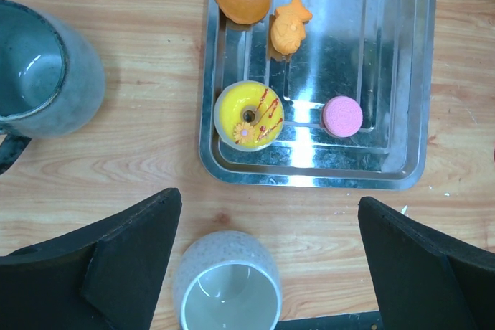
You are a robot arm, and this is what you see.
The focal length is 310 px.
- If a laser dot intended for the grey mug located at (33, 82) fell on the off-white mug located at (227, 285), would the dot be off to the right or left of where it should be?
A. right B. left
- A
- Suppose the grey mug located at (33, 82) and the off-white mug located at (227, 285) trade spots. Would the grey mug located at (33, 82) then be the one farther right in the image?
A. no B. yes
- B
- Would a line sliding down from the top of the photo reach the off-white mug located at (227, 285) before the yellow doughnut located at (248, 109)?
A. no B. yes
- A
